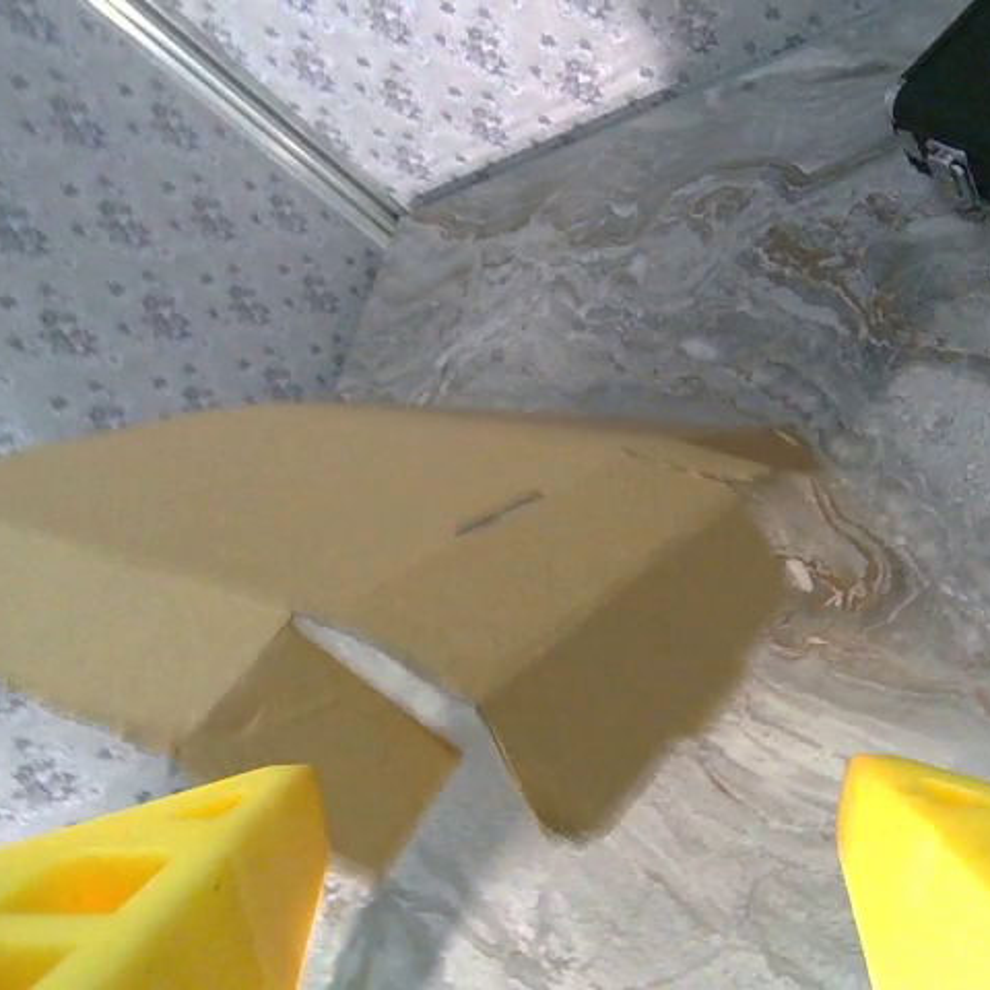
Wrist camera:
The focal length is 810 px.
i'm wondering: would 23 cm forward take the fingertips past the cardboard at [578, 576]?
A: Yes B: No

A: Yes

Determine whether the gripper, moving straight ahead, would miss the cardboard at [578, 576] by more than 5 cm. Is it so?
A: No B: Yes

A: No

